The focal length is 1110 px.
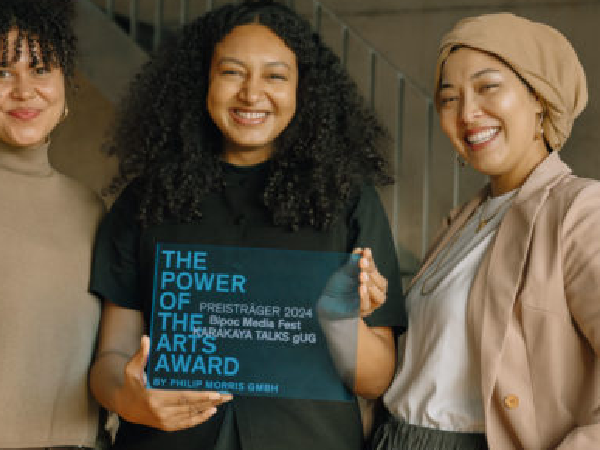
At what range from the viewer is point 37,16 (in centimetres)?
193

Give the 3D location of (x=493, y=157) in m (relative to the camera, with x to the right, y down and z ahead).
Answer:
(0.32, -0.11, 1.86)

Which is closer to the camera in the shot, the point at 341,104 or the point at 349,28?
the point at 341,104

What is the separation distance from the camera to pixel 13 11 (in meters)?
1.92

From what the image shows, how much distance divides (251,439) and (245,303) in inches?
9.2

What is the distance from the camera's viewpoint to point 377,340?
1.80 meters

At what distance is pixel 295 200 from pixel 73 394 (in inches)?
19.9

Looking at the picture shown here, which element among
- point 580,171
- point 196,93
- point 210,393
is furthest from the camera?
point 580,171

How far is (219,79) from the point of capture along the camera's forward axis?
6.05 ft

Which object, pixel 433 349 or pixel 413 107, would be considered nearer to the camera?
pixel 433 349

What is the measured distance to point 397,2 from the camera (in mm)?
6056

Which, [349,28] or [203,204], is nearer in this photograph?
[203,204]

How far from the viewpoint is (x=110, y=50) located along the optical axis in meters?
5.54

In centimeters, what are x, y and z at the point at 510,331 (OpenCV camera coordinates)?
(33, 16, 173)

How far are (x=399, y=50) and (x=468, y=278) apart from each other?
14.3 feet

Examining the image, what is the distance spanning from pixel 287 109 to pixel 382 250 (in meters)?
0.28

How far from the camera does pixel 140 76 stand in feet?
6.55

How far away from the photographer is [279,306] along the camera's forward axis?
1.64 metres

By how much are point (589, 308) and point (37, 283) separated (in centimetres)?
90

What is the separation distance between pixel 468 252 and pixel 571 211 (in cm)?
21

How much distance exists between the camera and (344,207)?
1825mm

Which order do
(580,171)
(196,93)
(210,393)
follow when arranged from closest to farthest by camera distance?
(210,393), (196,93), (580,171)

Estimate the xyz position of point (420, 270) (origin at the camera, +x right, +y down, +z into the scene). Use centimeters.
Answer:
(22, 8, 202)
